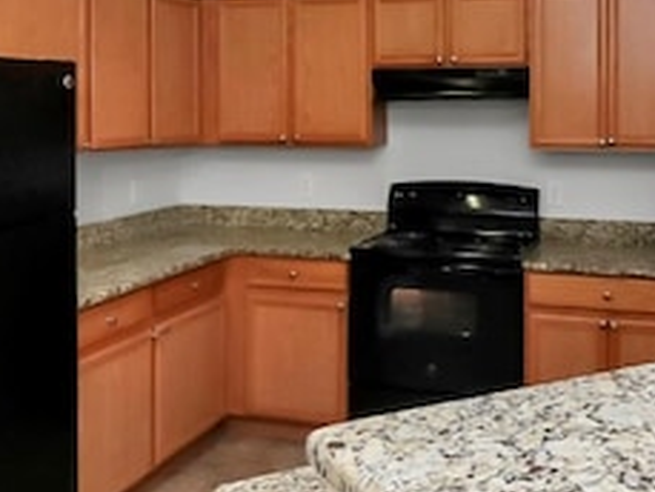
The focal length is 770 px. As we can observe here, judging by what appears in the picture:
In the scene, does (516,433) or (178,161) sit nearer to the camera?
(516,433)

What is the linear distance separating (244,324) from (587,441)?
325 centimetres

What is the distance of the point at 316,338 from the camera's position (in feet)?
12.6

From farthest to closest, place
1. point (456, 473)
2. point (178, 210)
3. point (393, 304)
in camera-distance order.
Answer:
point (178, 210), point (393, 304), point (456, 473)

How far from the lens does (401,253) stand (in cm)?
352

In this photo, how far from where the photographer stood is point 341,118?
3.87 m

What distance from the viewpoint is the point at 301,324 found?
3.85 metres

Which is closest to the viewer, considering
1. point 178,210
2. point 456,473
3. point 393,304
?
point 456,473

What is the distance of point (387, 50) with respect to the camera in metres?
3.76

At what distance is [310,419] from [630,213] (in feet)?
6.02

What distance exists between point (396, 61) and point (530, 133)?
0.75 m

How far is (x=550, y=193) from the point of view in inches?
153

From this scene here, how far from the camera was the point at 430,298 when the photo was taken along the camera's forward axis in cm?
350

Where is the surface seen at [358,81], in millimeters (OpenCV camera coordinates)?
(164, -842, 3822)

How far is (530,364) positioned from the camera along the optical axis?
136 inches

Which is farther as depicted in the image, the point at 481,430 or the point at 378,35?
the point at 378,35

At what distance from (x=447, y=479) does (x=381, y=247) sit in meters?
2.93

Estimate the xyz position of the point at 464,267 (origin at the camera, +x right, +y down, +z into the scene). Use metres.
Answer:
(0.61, 0.07, 3.42)

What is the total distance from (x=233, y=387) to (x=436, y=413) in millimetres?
3241

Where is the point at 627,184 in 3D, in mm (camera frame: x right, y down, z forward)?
(1480, -312, 3716)

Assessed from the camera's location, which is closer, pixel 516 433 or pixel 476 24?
pixel 516 433

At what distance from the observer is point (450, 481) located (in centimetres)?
67

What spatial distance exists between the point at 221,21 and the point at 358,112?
900 mm
